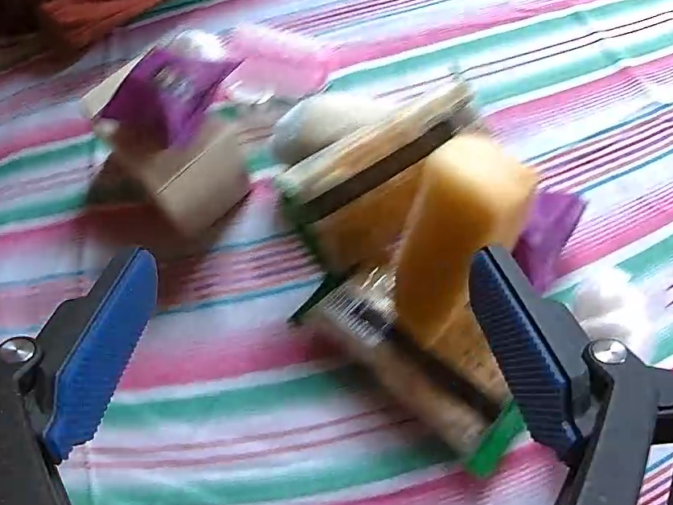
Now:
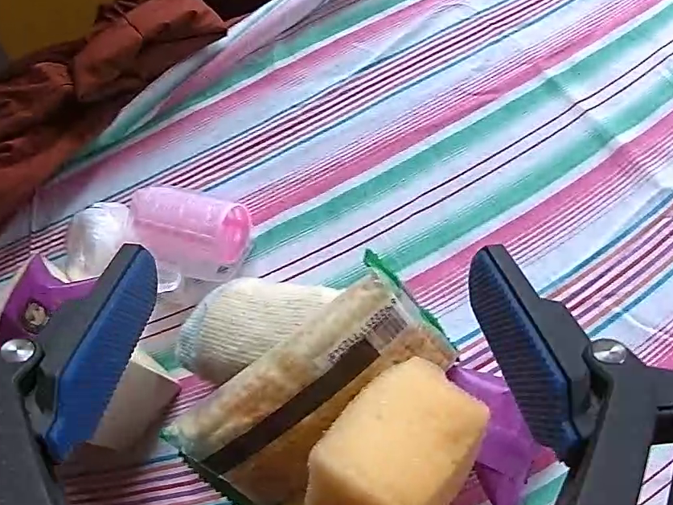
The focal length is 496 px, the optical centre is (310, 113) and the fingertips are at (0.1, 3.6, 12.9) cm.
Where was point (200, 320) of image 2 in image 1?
[300, 112]
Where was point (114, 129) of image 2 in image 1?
out of view
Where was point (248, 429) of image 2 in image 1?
[349, 177]
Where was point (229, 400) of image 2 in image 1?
[338, 152]
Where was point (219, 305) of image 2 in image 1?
[316, 103]
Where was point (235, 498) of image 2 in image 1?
[319, 254]
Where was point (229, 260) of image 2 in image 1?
[316, 85]
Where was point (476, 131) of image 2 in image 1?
[517, 34]
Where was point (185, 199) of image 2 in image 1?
[285, 34]
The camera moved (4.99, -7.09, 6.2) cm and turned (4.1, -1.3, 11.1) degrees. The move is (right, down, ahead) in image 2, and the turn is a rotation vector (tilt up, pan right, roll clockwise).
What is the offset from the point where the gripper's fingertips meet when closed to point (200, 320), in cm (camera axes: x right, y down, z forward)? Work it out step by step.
Match in image 1: (300, 112)
Lens distortion: too large to triangulate
Depth by eye: about 19.9 cm
Right of the camera: about -4.8 cm
Down from the camera: about 9.0 cm
From the fingertips = (right, down, depth) - fingertips = (-4.8, 9.0, 19.9) - (0.1, 3.6, 12.9) = (-4.9, 5.4, 7.0) cm
Between the fingers? no
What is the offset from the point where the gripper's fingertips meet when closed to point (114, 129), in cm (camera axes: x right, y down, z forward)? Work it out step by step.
Match in image 1: out of view, so can't triangulate
Depth by eye: about 34.8 cm
Right of the camera: about -14.6 cm
Down from the camera: about 1.2 cm
From the fingertips = (right, down, depth) - fingertips = (-14.6, 1.2, 34.8) - (0.1, 3.6, 12.9) = (-14.7, -2.4, 21.9) cm
Between the fingers? no
